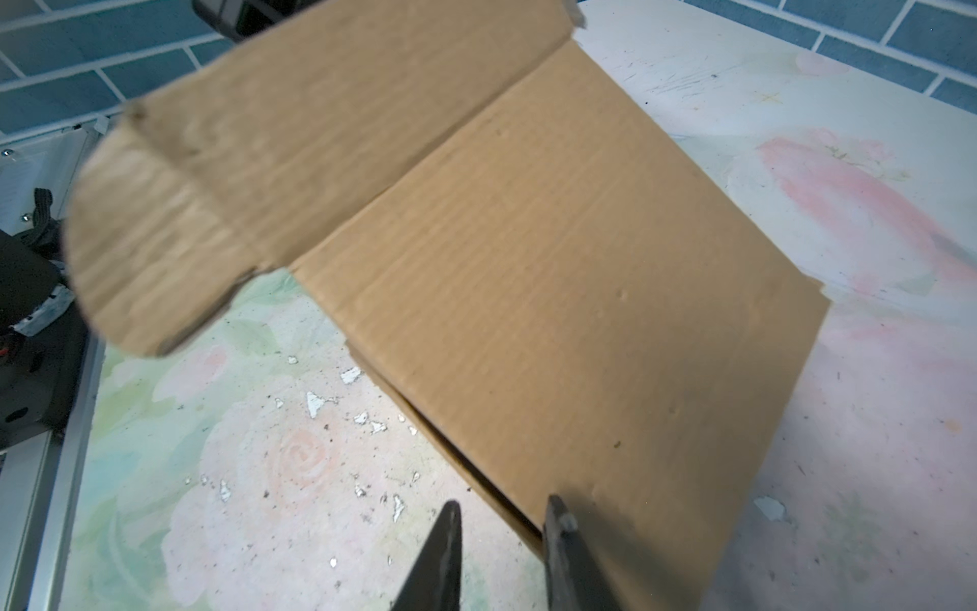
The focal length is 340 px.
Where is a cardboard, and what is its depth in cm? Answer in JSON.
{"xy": [547, 285], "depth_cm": 11.9}
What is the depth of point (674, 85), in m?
0.368
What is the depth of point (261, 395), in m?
0.204
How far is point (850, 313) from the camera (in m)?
0.209
